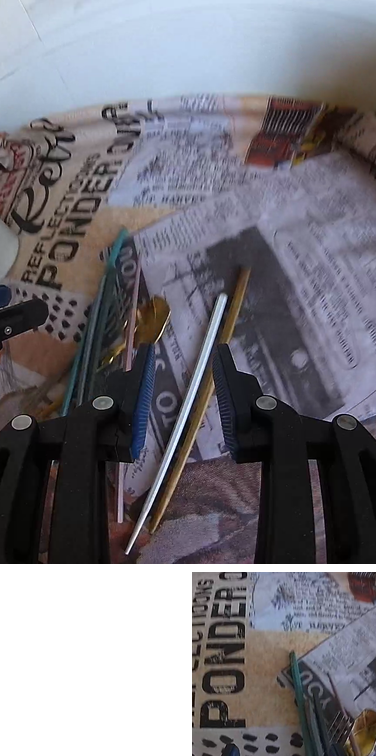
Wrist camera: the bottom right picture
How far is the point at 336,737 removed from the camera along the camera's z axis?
0.18 meters

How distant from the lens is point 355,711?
197mm

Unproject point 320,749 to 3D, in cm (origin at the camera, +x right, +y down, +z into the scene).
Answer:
(3.1, 7.2, 16.8)

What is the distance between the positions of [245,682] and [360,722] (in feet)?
0.38

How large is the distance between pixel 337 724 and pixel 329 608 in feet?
0.51

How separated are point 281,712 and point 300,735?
2.7 cm

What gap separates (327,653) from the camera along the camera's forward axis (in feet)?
0.76

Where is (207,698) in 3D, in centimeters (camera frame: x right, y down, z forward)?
(-7.0, 3.0, 18.3)

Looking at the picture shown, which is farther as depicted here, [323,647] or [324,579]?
[324,579]

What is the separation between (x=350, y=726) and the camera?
0.18m

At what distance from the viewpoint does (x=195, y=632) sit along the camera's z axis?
222 millimetres

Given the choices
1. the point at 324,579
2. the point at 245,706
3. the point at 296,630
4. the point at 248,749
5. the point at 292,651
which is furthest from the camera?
the point at 324,579

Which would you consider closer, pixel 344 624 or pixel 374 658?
pixel 374 658

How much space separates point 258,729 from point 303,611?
6.17 inches

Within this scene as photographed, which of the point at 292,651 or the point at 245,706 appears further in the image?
the point at 292,651

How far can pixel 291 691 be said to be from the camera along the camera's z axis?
0.20 m

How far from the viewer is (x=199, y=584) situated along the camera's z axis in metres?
0.27

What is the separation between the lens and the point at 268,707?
188mm

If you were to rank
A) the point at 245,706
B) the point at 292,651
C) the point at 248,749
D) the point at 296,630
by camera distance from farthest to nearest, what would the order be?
the point at 296,630, the point at 292,651, the point at 245,706, the point at 248,749

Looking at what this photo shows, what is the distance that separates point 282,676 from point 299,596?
128 mm

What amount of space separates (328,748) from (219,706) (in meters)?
0.10

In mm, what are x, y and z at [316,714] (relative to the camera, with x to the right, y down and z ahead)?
(30, 46, 190)

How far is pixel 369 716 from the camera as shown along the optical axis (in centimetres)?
18.4
